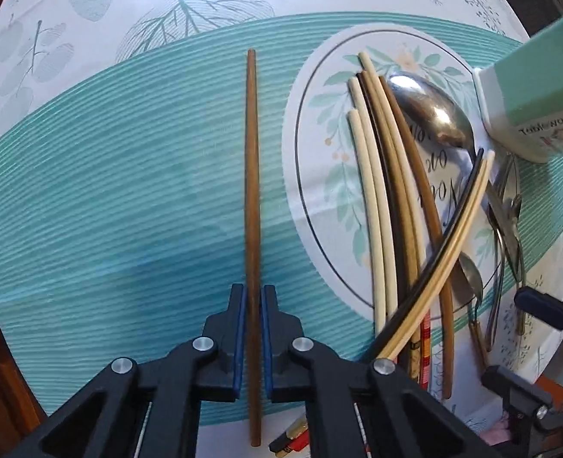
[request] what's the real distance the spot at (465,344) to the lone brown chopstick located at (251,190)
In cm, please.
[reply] 20.0 cm
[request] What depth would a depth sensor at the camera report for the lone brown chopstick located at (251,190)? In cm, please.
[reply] 13.2 cm
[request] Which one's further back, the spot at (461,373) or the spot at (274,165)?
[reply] the spot at (461,373)
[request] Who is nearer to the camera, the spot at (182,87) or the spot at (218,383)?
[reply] the spot at (218,383)
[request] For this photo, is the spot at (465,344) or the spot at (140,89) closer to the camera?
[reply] the spot at (140,89)
